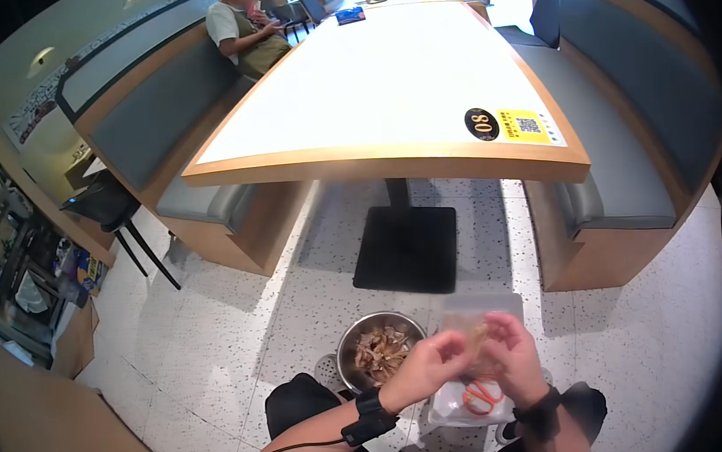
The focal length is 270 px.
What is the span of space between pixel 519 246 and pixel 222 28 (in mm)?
1538

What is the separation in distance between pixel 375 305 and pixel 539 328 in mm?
618

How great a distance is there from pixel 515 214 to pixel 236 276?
1261 mm

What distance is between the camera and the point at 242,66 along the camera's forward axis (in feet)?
3.459

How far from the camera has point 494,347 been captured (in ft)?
1.000

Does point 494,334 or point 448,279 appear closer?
point 494,334

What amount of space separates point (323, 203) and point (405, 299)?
603 millimetres

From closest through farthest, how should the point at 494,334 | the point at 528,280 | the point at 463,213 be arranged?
the point at 494,334, the point at 528,280, the point at 463,213

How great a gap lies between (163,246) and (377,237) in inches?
51.91

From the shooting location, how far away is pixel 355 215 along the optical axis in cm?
120.9

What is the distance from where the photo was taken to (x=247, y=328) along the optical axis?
98.9 cm

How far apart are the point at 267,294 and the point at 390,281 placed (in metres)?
0.511

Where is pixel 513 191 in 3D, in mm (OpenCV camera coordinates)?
(687, -147, 1061)

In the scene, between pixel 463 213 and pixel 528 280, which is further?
pixel 463 213

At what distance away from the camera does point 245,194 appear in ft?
2.764

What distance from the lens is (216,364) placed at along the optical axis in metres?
0.906

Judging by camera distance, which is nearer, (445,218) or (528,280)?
(528,280)

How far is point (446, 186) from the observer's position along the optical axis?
3.848 ft

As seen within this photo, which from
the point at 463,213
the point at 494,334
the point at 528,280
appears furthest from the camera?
the point at 463,213

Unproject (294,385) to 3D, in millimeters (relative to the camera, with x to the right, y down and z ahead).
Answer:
(-121, 312, 447)

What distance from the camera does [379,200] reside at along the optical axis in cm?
124.7

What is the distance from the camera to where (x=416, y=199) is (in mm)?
1171

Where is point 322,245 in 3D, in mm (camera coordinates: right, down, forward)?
(-165, 85, 1153)
